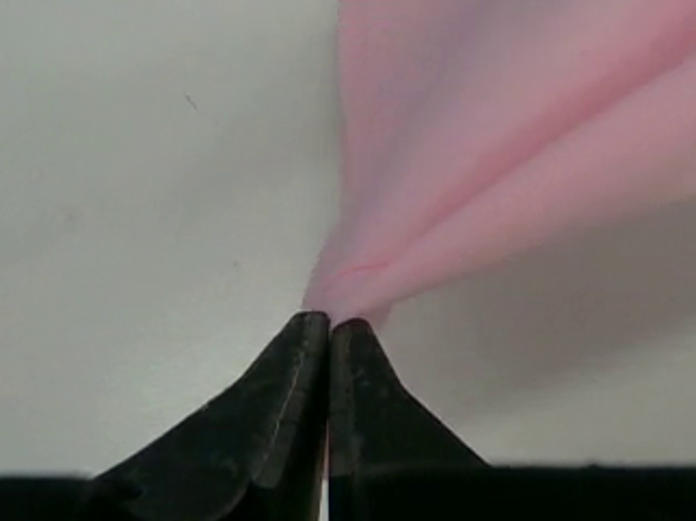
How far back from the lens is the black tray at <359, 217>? I can't spot any black tray.
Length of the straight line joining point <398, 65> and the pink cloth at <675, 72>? 30.5 cm
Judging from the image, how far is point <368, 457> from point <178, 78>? 52.1 cm
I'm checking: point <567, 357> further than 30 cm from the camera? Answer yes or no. yes
